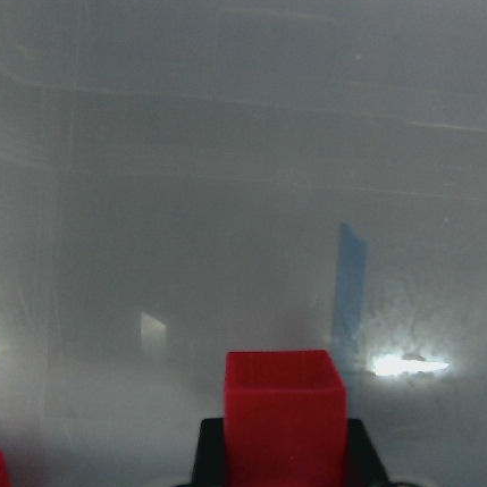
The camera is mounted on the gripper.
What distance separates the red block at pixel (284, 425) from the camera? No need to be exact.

About 14 cm.

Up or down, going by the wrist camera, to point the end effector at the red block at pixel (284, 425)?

Up.

